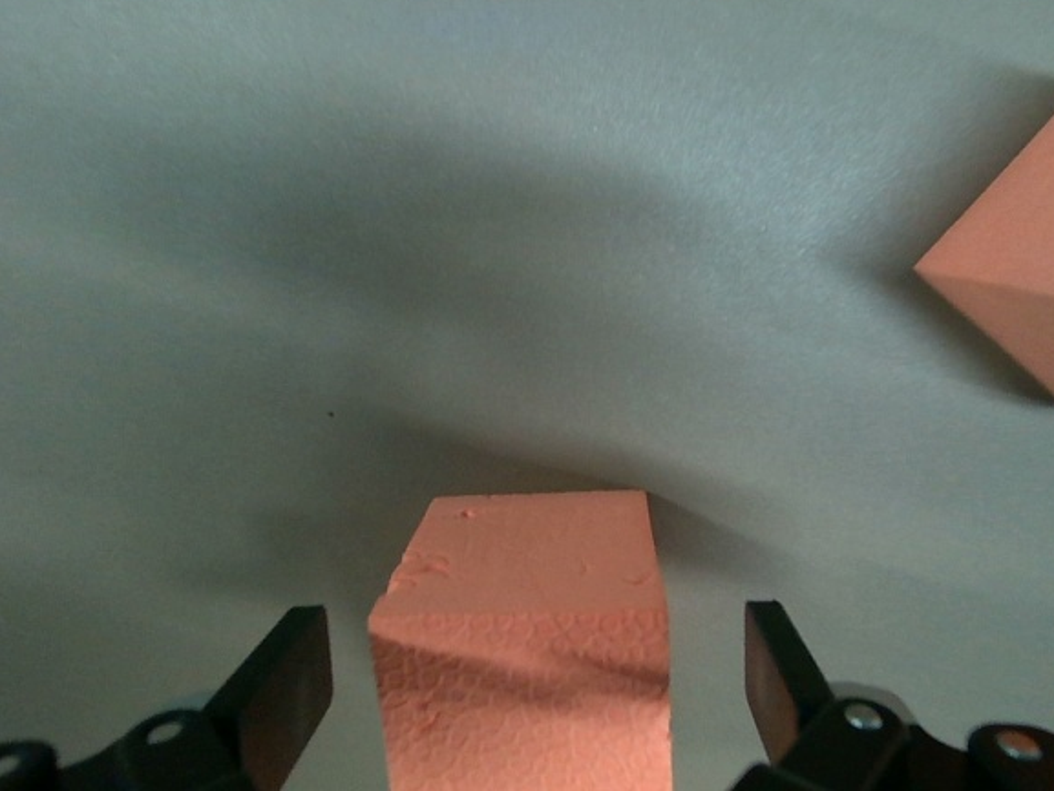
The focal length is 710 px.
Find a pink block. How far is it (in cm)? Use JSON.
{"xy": [521, 631], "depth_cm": 13.5}
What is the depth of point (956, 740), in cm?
20.6
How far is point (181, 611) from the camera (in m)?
0.204
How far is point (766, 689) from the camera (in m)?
0.131
